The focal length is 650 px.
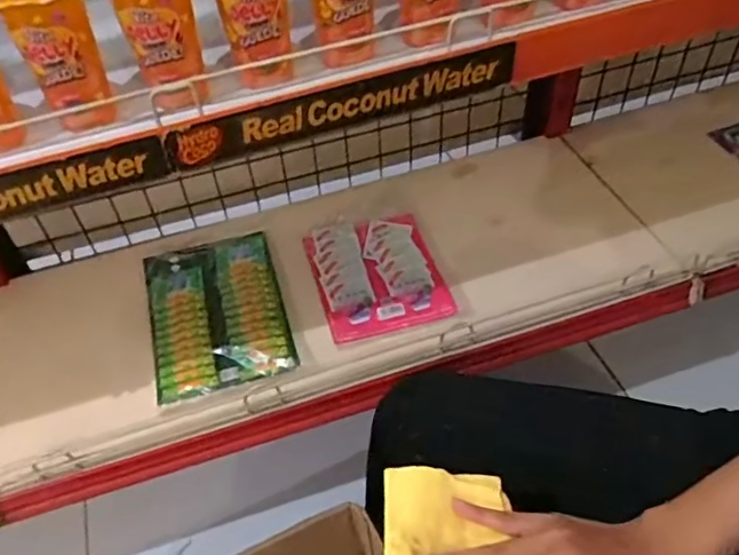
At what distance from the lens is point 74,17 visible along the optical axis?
1.481 feet

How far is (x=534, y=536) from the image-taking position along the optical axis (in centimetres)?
42.6

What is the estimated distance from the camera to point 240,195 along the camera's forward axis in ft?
3.256

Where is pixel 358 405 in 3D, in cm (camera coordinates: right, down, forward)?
(-1.3, 15.2, 75.7)

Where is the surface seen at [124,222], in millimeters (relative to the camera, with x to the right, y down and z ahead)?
(-369, -82, 962)

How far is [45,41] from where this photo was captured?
45.1 cm

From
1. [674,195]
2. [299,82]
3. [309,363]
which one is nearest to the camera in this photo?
[299,82]

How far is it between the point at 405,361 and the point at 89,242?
0.529m

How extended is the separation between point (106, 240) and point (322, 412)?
1.510 ft

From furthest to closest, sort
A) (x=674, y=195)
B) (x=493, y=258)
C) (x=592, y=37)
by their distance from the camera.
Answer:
(x=674, y=195) → (x=493, y=258) → (x=592, y=37)

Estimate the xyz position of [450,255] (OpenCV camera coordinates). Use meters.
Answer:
(0.109, -0.029, 0.886)

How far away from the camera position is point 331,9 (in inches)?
20.11

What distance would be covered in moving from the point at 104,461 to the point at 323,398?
25.2 centimetres

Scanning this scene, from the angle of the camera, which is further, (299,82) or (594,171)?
(594,171)

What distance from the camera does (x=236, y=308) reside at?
82.2 cm

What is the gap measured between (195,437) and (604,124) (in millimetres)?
848

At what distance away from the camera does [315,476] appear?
3.343ft

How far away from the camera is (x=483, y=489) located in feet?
1.525

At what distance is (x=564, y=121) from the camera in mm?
1114

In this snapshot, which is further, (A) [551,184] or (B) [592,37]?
(A) [551,184]

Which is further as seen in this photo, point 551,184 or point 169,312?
point 551,184

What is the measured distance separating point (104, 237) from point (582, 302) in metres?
0.688

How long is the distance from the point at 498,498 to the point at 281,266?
49.6 cm
